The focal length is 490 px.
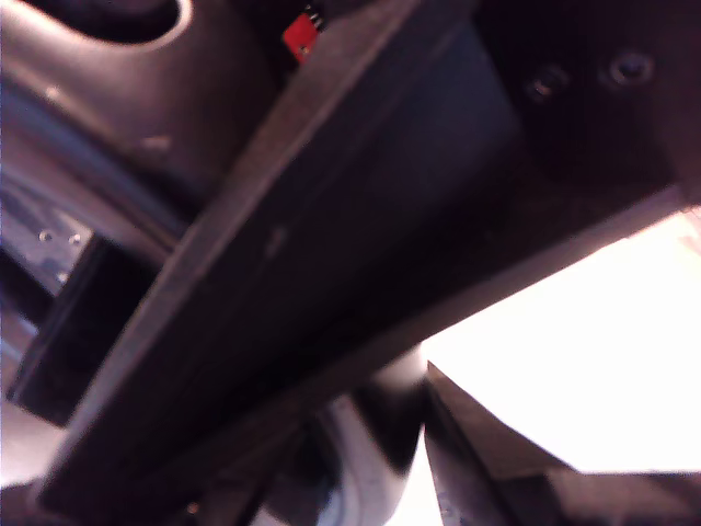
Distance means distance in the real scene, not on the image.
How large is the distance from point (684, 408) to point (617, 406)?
1.03 inches

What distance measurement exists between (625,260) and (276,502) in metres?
0.273

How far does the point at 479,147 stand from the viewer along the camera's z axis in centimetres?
6.1

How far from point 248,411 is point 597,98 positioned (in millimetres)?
60

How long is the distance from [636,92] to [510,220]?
2.3 centimetres

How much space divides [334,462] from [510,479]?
0.037 meters

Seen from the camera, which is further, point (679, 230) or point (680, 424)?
point (679, 230)

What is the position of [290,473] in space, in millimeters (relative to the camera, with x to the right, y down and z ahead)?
(-13, 36, 90)

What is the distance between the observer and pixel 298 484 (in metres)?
0.095

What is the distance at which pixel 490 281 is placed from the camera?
0.062 metres

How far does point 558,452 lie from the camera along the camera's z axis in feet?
0.711

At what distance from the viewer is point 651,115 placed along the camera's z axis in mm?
64

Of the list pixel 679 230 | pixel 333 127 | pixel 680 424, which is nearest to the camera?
pixel 333 127

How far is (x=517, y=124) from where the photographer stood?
6.4cm

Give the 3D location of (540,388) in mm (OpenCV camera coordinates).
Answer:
(87, 56, 242)

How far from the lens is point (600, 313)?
0.268m

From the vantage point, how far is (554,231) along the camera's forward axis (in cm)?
6.3

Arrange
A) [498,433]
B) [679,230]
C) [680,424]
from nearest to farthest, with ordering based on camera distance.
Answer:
[498,433] < [680,424] < [679,230]

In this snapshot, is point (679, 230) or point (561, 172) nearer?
point (561, 172)

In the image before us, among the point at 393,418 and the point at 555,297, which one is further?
the point at 555,297

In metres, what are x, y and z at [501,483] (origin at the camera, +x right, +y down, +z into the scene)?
(0.020, 0.031, 0.074)

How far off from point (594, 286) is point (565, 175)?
0.799 ft

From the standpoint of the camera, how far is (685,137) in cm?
6.4
